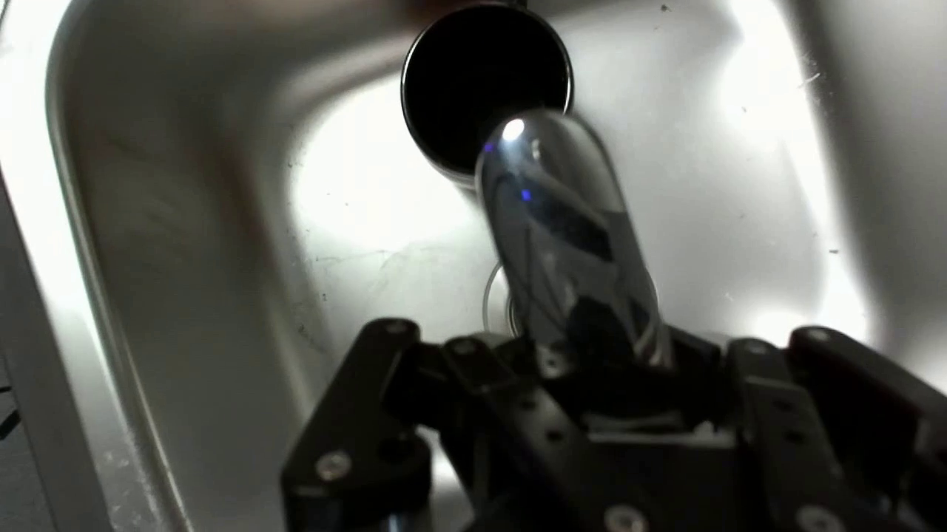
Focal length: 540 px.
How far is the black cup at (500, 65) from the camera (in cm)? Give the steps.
Physical size: about 8.7 cm
Opposite edges: (413, 138), (550, 25)
Size in pixels = sqrt((550 - 413)^2 + (138 - 25)^2) = 178 px
Depth = focal length * physical size / size in pixels = 540 * 8.7 / 178 = 26.4 cm
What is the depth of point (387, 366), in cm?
11.3
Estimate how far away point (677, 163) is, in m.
0.370
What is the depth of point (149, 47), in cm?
27.9
